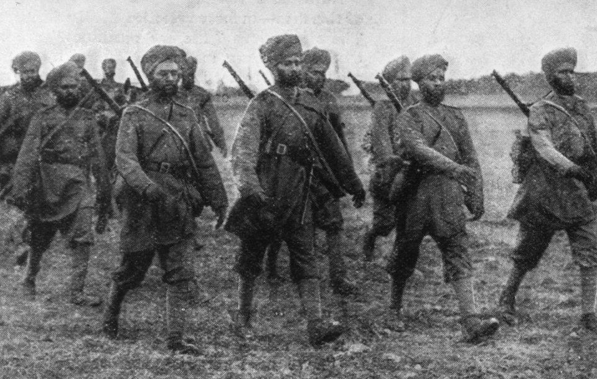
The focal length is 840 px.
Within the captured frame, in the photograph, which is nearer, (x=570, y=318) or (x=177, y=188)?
(x=177, y=188)

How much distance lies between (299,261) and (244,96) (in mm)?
6816

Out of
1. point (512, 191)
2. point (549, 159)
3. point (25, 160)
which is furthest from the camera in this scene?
point (512, 191)

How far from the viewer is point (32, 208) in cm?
789

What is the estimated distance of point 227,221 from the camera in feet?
19.6

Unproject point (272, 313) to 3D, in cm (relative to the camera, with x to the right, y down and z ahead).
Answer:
(-22, 107, 719)

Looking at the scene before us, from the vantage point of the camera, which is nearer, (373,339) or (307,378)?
(307,378)

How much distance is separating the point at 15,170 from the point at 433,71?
4.01 m

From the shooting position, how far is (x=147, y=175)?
230 inches

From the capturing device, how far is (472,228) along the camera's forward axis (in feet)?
36.6

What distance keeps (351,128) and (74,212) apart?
5455 mm

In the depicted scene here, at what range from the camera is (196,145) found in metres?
6.01

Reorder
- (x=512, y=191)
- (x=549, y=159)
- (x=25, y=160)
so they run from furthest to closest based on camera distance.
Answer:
(x=512, y=191)
(x=25, y=160)
(x=549, y=159)

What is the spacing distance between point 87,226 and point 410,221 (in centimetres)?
310

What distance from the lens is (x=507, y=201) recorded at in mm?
11712

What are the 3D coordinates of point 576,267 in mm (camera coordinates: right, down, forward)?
(3087, 863, 9321)

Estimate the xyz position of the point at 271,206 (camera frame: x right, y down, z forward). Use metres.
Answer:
(-0.19, 0.12, 5.90)

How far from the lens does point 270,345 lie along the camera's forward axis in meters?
6.11

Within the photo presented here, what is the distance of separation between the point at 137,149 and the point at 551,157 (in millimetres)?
3037

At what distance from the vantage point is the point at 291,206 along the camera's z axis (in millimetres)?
5910

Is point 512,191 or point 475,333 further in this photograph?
point 512,191

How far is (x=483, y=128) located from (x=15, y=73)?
6339 millimetres

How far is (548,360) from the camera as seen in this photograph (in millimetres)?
5679
